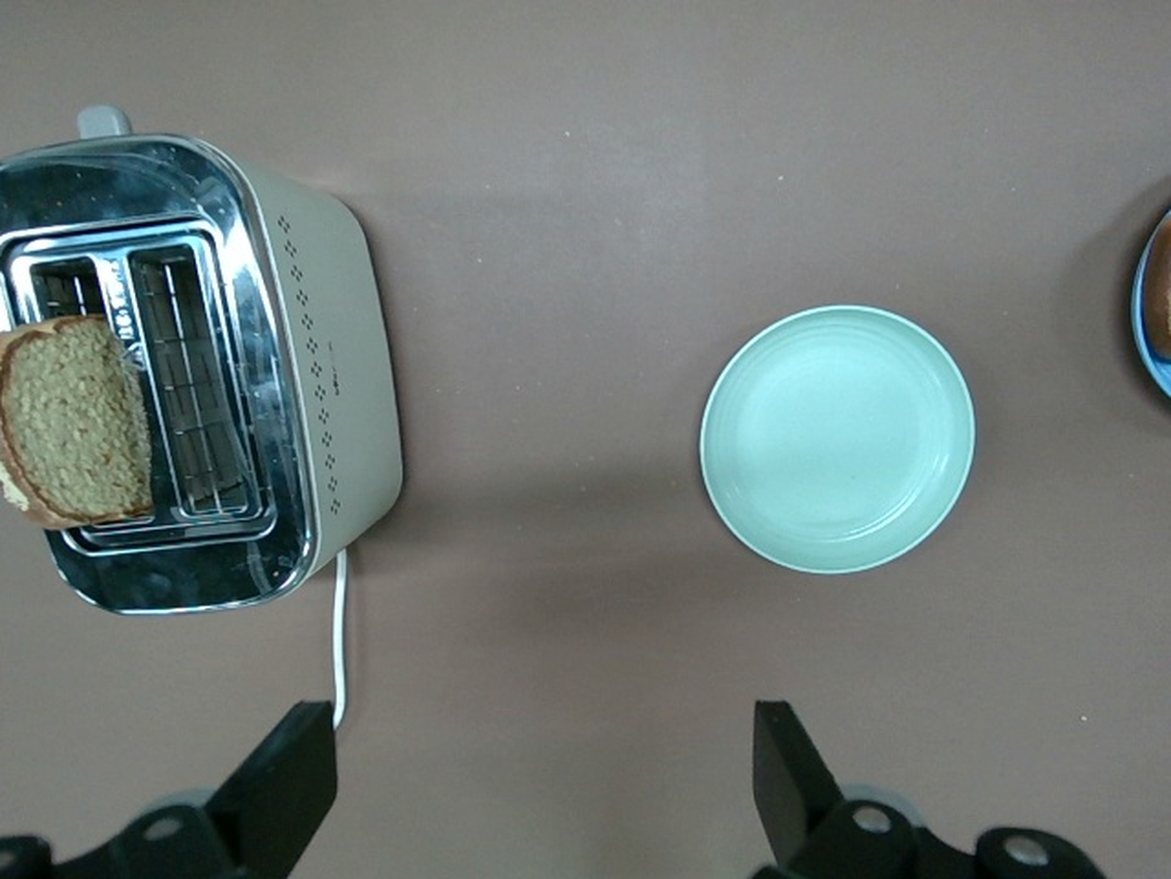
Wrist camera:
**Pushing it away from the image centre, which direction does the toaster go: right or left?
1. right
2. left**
2

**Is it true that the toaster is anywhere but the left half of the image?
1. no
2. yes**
1

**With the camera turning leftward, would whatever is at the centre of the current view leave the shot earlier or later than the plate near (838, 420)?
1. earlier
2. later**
2

